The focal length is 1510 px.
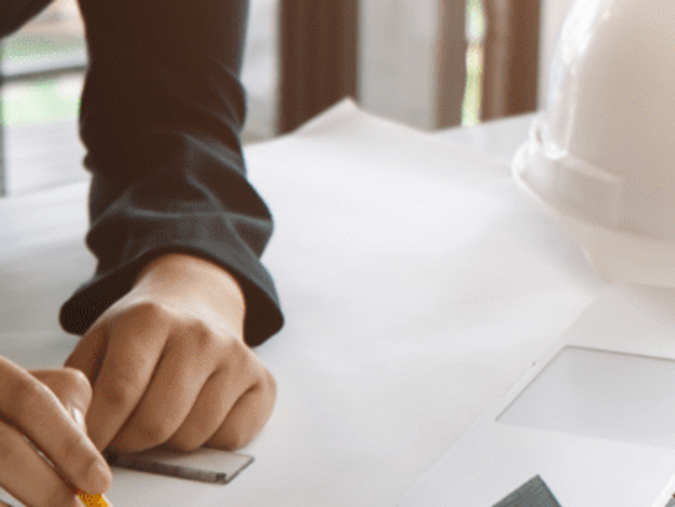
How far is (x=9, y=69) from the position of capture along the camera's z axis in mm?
2451

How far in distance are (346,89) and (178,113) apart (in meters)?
1.40

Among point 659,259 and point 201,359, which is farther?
point 659,259

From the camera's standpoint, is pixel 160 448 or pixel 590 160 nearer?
pixel 160 448

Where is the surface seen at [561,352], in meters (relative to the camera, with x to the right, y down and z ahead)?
(0.13, 0.06, 0.87)

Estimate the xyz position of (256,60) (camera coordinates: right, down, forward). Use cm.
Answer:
(-14, -33, 258)

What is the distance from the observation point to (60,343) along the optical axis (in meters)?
0.88

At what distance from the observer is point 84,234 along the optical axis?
1.08 metres

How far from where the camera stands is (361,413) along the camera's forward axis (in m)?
0.81

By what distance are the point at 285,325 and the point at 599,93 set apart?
285 mm

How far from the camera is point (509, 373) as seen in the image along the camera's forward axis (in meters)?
0.86

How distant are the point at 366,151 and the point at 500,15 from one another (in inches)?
58.8

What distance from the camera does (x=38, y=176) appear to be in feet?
8.51

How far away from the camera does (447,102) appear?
257 cm

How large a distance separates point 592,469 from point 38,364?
322 millimetres

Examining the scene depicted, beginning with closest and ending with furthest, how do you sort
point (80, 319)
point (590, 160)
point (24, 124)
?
point (80, 319) < point (590, 160) < point (24, 124)

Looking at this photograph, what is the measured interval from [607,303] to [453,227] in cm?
19

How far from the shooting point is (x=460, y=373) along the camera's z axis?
2.82ft

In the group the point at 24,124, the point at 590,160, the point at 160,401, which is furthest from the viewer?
the point at 24,124

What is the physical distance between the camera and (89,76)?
1064mm

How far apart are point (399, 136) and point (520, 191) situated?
0.17 metres

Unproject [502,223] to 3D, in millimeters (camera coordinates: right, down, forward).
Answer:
(119, -22, 1113)
